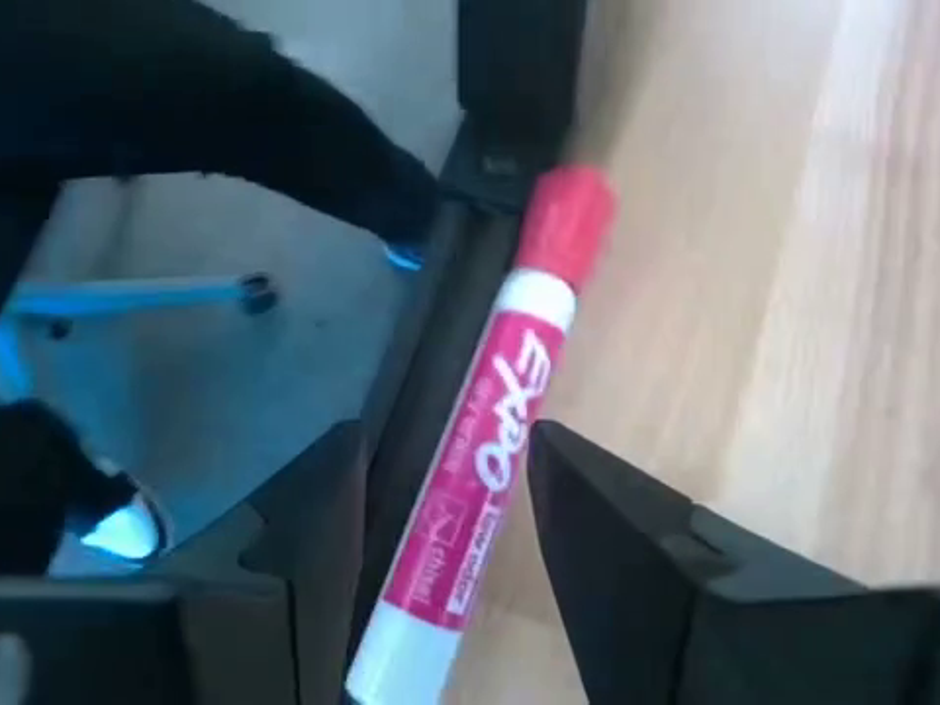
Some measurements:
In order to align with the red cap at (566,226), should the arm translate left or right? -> right
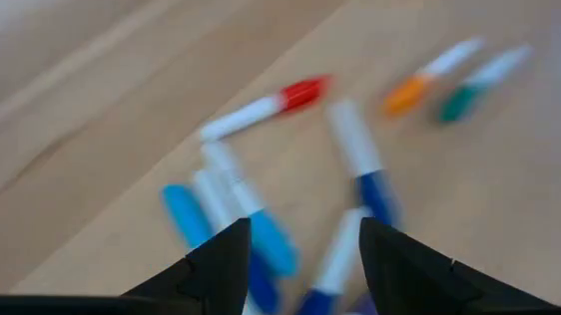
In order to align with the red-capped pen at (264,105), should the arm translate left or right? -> left
